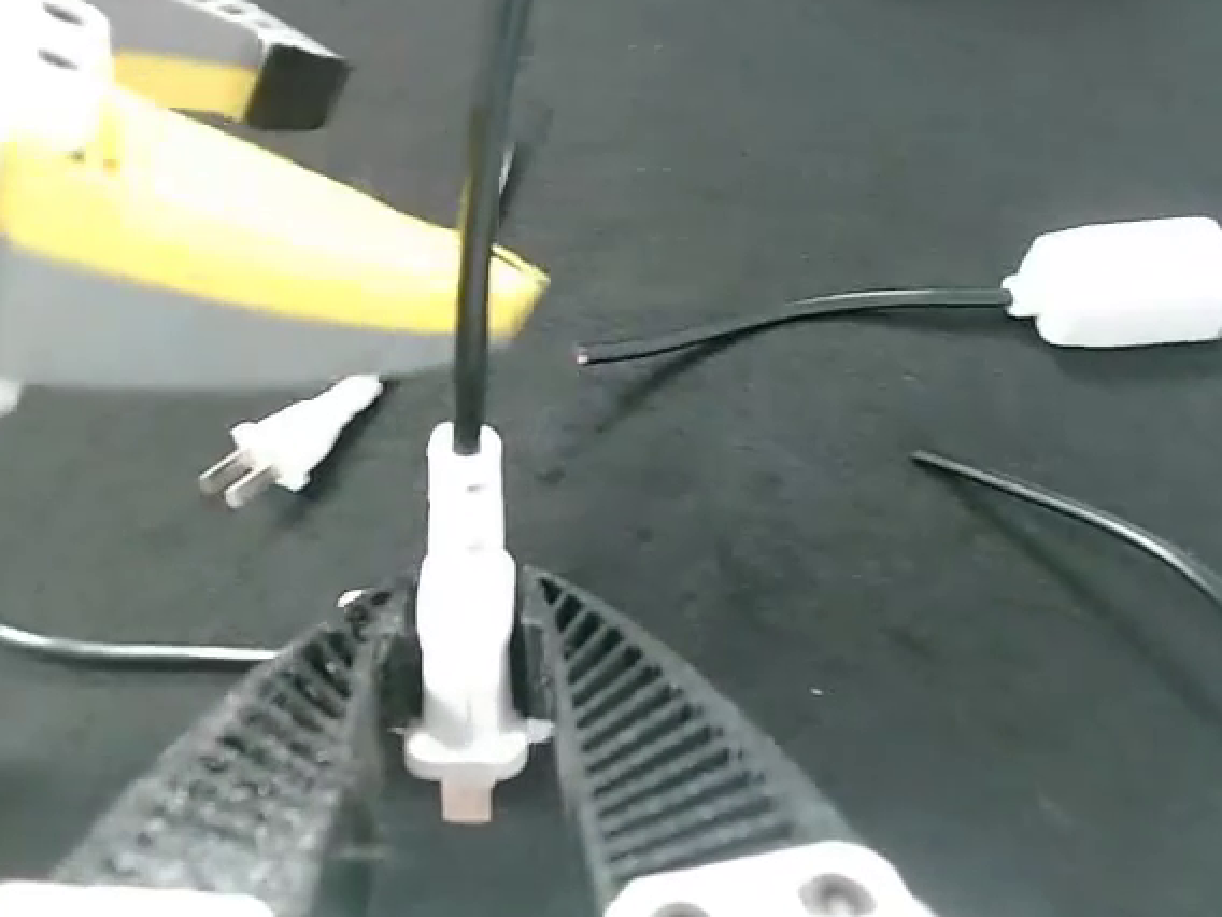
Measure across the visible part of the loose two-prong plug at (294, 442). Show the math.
Physical span ≈ 1.9 cm
Edge pixels: (281, 410), (310, 477)
Span in the image = √((310 − 281)² + (477 − 410)²) = 73 px
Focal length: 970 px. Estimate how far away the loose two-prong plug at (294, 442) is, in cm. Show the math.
Depth = focal length × physical span ÷ span in the image = 970 × 1.9 ÷ 73 = 25.2 cm
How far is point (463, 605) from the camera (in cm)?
11.7
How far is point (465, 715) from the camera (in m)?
0.120
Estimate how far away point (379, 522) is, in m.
0.247
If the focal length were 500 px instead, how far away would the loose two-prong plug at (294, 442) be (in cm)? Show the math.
Depth = focal length × physical span ÷ span in the image = 500 × 1.9 ÷ 73 = 13.0 cm
